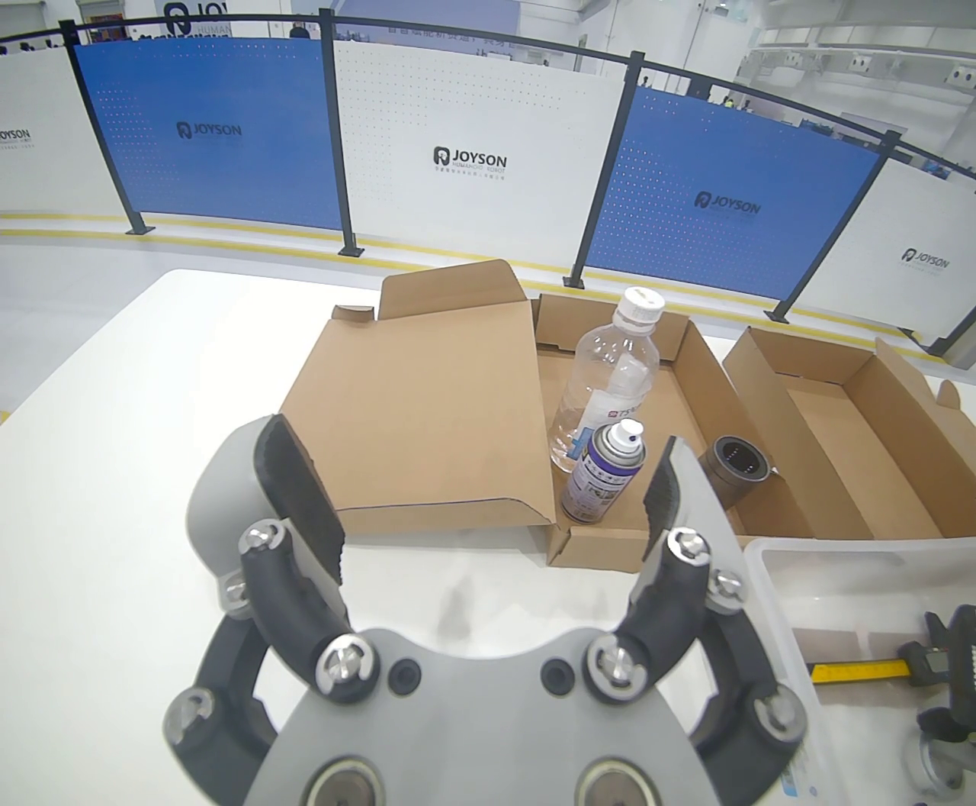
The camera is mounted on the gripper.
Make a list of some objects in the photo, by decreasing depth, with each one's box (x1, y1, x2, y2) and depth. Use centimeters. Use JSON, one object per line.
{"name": "blue barrier panel", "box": [586, 88, 877, 298], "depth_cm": 195.0}
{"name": "white barrier panel", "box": [336, 42, 622, 269], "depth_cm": 191.4}
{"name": "blue barrier panel", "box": [78, 38, 341, 229], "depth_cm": 187.3}
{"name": "brown cardboard box", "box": [534, 295, 807, 572], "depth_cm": 45.6}
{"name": "brown cardboard box", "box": [281, 260, 555, 534], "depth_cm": 35.3}
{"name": "black cylindrical part", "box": [699, 436, 770, 510], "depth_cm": 30.8}
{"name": "clear plastic bottle", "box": [549, 287, 665, 472], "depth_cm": 27.3}
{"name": "spray can", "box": [560, 418, 646, 523], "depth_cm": 26.5}

